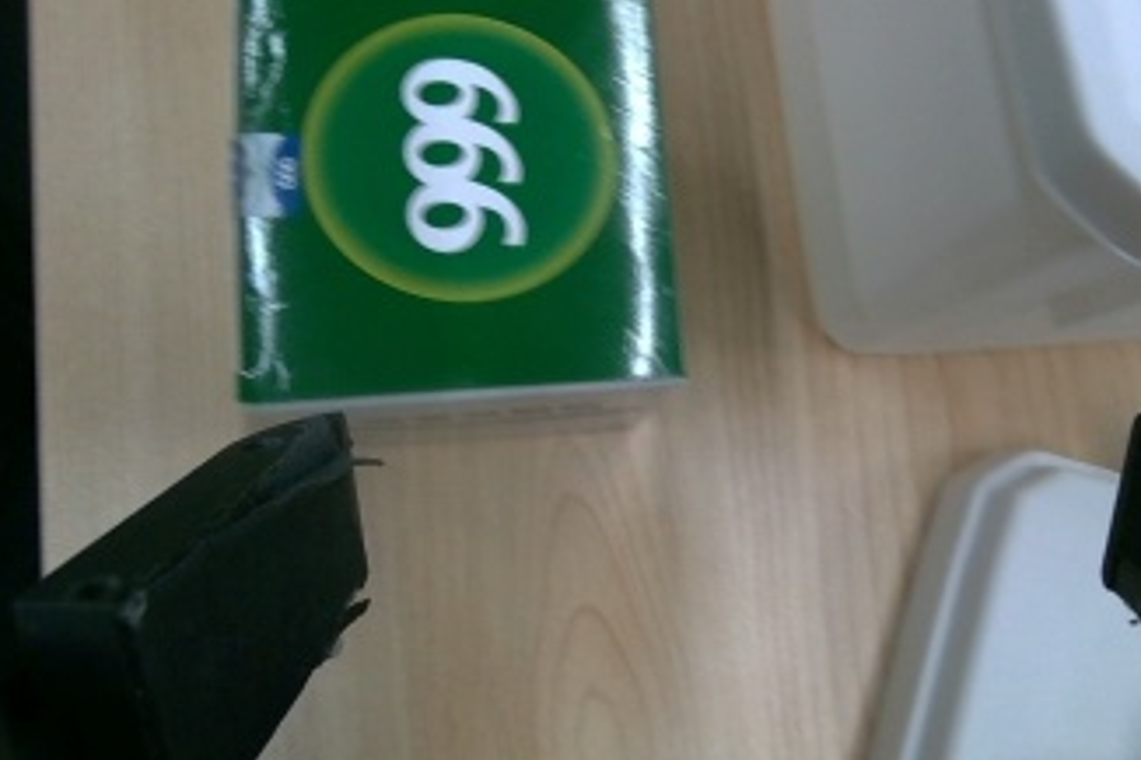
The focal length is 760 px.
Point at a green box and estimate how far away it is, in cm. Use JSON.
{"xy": [456, 285], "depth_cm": 13.2}
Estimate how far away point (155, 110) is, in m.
0.202
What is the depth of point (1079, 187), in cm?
10.0
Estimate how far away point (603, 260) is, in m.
0.137
